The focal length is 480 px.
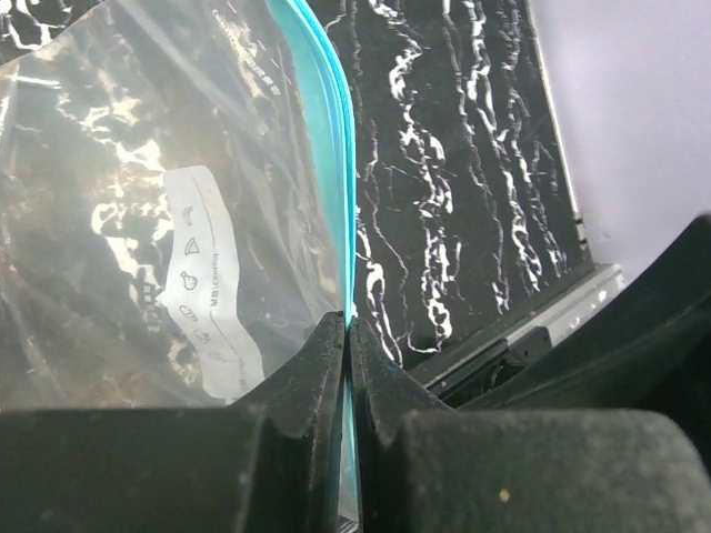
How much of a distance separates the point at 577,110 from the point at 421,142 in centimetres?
29.1

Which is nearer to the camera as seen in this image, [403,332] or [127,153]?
[127,153]

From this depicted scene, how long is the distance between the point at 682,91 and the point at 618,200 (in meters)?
0.15

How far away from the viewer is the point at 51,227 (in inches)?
11.55

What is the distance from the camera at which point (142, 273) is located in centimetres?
32.3

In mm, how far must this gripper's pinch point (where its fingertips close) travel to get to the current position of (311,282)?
253

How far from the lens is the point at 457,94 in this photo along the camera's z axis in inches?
19.86

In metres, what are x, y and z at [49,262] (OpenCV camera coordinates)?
(-0.188, -0.002, 0.292)

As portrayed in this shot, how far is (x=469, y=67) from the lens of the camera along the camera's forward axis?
51.8 cm

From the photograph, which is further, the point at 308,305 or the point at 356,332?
the point at 308,305

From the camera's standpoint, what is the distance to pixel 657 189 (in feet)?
1.96

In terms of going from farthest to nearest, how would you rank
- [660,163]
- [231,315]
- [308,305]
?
1. [660,163]
2. [308,305]
3. [231,315]

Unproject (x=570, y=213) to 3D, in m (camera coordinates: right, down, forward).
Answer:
(0.279, -0.068, 0.622)

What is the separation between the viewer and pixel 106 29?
12.37 inches

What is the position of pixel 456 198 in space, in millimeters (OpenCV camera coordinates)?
(104, -71, 499)

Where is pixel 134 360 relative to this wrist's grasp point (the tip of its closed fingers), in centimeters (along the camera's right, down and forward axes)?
(-14.4, 4.3, 16.9)

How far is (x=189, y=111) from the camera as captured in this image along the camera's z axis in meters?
0.34

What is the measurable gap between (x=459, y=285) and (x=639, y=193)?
305 mm

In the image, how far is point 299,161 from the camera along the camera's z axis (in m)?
0.39

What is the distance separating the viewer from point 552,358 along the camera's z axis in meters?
0.16

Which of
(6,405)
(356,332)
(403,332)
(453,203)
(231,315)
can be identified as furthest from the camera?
(453,203)

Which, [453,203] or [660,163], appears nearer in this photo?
[453,203]

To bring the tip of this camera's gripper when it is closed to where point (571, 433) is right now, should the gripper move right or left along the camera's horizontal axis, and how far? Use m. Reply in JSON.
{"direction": "right", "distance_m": 0.018}

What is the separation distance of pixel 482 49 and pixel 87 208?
1.428 feet

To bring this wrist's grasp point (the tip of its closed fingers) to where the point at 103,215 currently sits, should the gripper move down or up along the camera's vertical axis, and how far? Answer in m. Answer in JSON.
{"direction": "up", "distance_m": 0.052}

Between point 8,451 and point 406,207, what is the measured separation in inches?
17.28

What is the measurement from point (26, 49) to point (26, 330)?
6.70 inches
